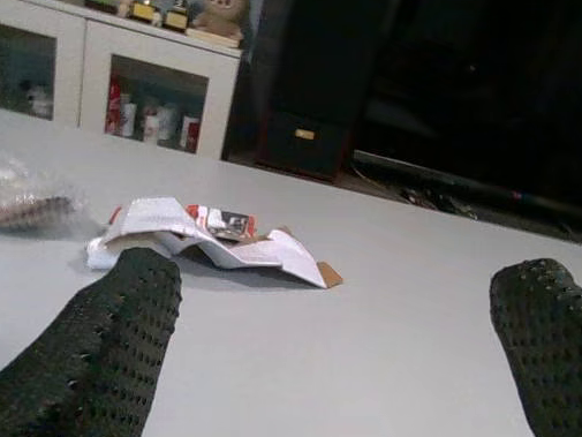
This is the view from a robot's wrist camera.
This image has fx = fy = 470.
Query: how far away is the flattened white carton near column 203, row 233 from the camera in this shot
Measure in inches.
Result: 15.9 inches
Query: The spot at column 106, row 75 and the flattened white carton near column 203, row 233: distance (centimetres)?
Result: 89.8 centimetres
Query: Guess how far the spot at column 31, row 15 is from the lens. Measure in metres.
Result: 1.085 metres
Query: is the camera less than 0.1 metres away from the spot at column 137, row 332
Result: Yes
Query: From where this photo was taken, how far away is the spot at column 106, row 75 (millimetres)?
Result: 1142 millimetres
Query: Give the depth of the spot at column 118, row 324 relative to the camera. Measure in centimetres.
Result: 7.1 centimetres
